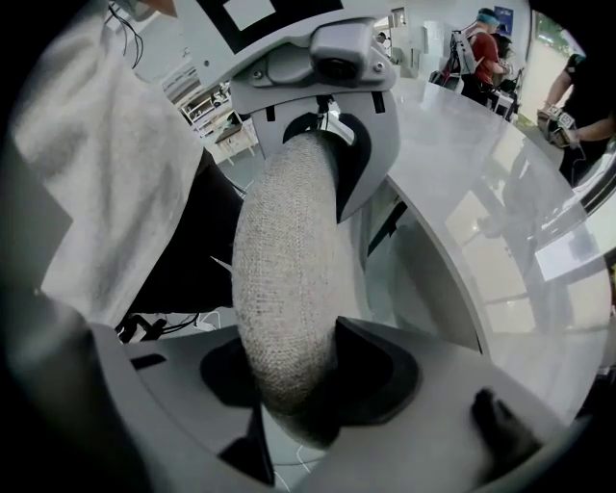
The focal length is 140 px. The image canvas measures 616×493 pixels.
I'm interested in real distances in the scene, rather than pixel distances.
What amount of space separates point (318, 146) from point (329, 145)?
1.1 cm

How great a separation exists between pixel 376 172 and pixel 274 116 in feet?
0.30

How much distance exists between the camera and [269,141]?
0.342 ft

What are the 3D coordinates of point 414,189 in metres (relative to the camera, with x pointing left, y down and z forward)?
(-0.114, -0.061, 0.133)

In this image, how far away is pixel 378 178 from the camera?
10.9 centimetres

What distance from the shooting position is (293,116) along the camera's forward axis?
89 mm

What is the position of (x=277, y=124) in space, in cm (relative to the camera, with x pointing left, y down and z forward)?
(2.5, -9.5, 9.3)

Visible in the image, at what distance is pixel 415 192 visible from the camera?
0.430 feet

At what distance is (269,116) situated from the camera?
0.09 meters

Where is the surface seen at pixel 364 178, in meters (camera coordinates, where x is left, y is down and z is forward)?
(-0.045, -0.056, 0.110)

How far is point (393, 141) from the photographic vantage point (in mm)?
84

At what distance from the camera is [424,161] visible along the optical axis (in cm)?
14.9

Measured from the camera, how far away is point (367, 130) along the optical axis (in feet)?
0.27

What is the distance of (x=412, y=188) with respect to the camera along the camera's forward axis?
134 mm
